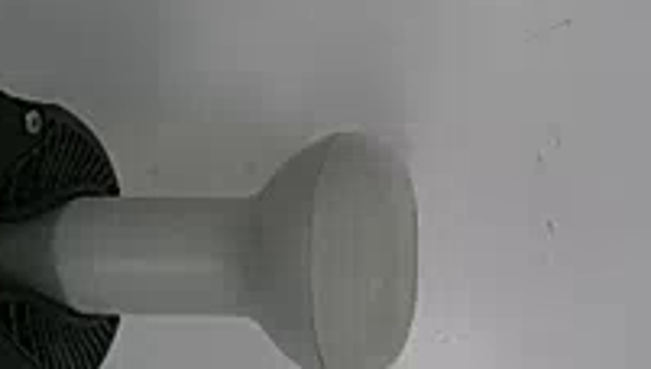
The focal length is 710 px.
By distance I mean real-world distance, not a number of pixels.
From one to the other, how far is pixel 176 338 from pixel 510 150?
157 millimetres

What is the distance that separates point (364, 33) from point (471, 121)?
2.29 inches

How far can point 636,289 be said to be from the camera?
1.088 ft

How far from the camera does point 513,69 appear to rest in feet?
0.981

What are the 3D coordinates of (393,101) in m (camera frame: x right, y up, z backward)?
(0.026, 0.031, -0.274)

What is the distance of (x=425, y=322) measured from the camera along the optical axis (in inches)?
10.99

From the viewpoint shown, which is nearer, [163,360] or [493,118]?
[163,360]

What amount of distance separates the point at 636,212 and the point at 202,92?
8.42 inches

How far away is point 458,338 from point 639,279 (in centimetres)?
10.8

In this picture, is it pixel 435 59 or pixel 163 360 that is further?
pixel 435 59

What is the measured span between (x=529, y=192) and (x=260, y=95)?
0.127 meters

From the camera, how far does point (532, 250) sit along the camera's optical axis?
30.3cm

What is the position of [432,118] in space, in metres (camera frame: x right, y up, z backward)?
(0.042, 0.026, -0.281)

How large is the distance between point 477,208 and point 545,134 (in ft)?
0.159

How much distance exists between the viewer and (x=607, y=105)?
322 millimetres

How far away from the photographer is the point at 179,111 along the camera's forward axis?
237 mm

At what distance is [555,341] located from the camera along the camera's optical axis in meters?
0.309

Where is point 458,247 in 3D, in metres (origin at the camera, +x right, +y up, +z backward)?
(0.054, -0.026, -0.286)

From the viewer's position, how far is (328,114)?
0.858ft

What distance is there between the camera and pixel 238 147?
0.807ft
